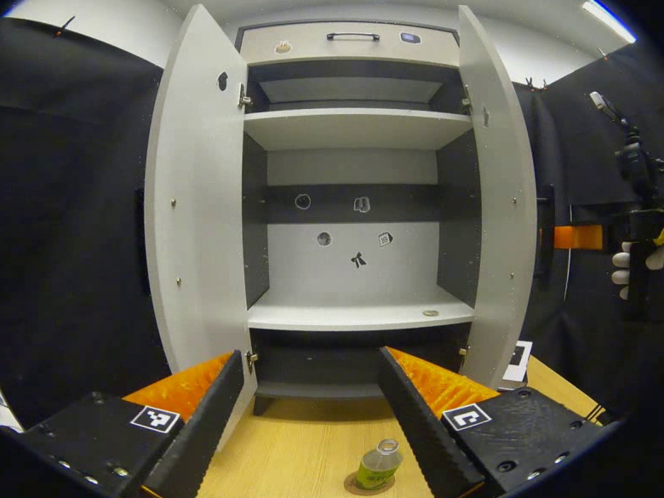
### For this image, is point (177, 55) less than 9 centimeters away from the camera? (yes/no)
No.

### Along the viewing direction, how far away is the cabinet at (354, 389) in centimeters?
It's 54.6 centimeters away.

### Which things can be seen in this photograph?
In view are an open cabinet with shelves and a drawer, a small bottle with a green label, two gripper jaws with black and orange parts, black drapes, and part of other equipment on the right.

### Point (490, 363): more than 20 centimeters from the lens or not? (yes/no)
Yes.

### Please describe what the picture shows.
The picture shows a pair of black and orange gripper jaws facing a light grey and dark grey cabinet with its doors open, with a small green-labelled bottle on the wooden surface in front and black drapes on either side.

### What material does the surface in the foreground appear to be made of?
It appears to be made of light-coloured wood or a wood-effect material.

